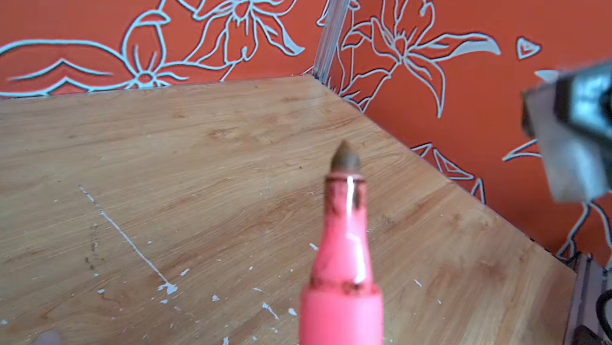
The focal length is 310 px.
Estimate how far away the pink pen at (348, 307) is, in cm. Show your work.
Actual size ≈ 1.4 cm
Opposite edges: (301, 307), (383, 308)
Size in the image = √((383 − 301)² + (308 − 307)²) = 82 px
Distance = focal length × actual size / size in the image = 310 × 1.4 / 82 = 5.3 cm
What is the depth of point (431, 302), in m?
0.402
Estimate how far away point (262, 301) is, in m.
0.332
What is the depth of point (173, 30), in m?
0.564
